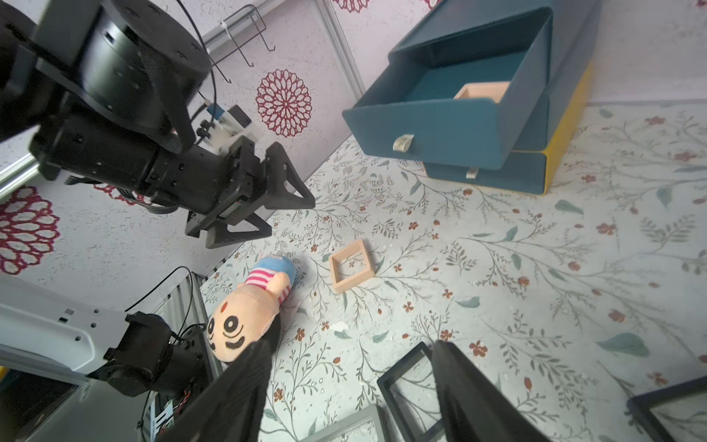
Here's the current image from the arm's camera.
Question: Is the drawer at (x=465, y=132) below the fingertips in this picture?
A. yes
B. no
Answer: B.

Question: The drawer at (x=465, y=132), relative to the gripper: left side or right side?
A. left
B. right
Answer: B.

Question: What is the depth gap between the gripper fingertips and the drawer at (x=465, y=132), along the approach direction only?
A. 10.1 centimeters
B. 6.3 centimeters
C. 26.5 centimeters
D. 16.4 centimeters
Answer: D.

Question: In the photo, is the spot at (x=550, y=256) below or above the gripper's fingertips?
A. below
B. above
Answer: B.

